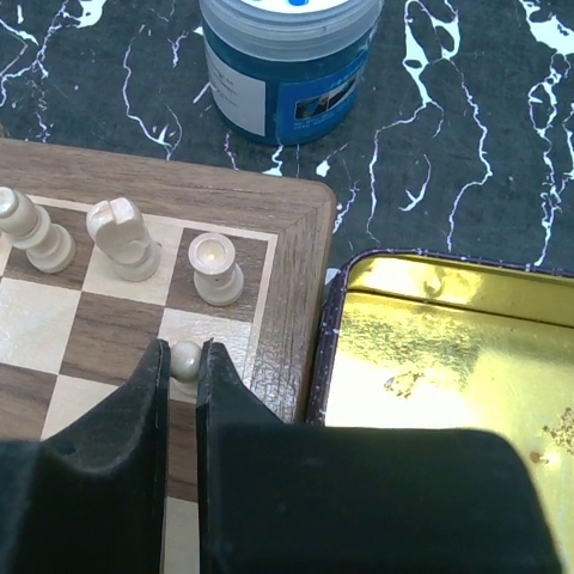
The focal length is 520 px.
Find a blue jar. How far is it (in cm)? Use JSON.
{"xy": [289, 59], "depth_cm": 17.0}
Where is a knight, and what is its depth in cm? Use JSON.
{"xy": [122, 236], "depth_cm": 15.5}
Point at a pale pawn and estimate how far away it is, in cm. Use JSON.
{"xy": [187, 355], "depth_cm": 16.3}
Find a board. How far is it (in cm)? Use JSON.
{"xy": [7, 328], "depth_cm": 18.1}
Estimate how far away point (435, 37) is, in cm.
23.0
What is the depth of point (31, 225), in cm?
15.8
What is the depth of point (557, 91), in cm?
21.8
